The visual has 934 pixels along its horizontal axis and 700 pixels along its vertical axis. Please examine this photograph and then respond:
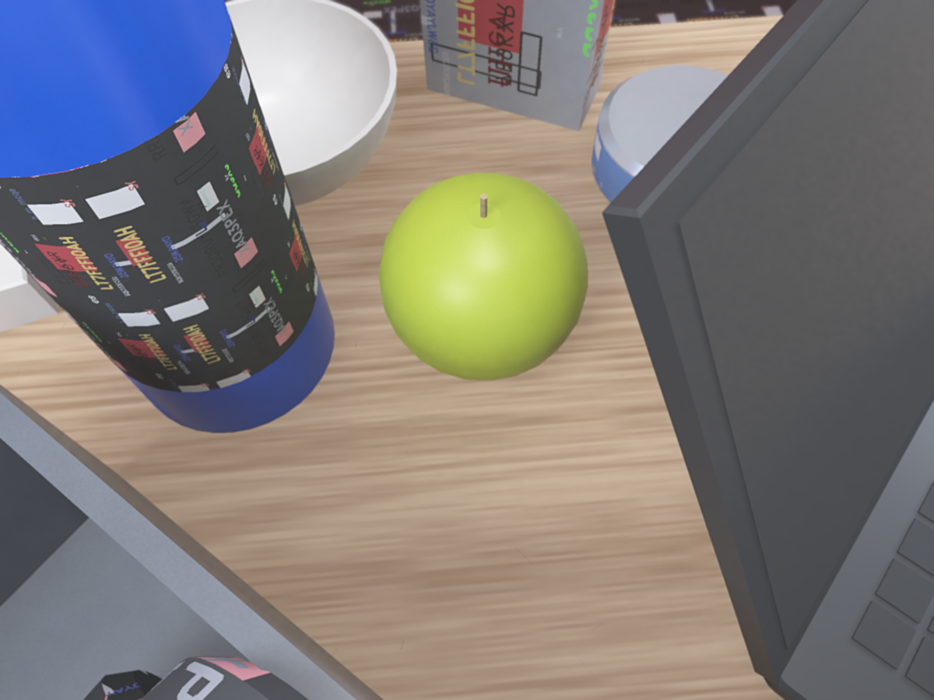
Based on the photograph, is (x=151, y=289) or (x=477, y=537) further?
(x=477, y=537)

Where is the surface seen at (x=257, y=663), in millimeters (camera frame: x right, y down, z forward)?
(-43, 65, 148)

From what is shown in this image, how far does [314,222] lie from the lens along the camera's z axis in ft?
1.172

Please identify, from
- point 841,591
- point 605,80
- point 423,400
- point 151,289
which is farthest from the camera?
point 605,80

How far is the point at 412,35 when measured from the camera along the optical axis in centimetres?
182.2

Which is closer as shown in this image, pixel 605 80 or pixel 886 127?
pixel 886 127

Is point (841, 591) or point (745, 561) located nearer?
point (745, 561)

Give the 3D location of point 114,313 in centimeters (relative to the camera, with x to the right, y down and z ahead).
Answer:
(-10.8, -1.1, 22.0)

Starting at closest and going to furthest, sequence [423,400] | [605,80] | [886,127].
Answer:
[886,127], [423,400], [605,80]

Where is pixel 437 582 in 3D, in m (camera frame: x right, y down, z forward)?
(-0.011, 0.088, 0.271)

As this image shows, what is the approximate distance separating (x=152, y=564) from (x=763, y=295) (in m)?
0.148

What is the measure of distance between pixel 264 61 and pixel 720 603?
1.120 ft

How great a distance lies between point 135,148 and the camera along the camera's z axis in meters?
0.172

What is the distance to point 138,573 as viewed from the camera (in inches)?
10.70

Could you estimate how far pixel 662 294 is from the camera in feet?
0.434

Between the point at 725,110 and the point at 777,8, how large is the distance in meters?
2.056

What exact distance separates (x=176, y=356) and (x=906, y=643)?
0.269 meters

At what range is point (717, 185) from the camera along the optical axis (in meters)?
0.135

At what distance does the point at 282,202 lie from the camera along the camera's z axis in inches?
9.36

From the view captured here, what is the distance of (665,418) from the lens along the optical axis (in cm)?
30.3

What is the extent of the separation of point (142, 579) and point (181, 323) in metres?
0.109

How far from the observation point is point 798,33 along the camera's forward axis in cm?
14.3

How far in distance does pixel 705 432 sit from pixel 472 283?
0.374 feet
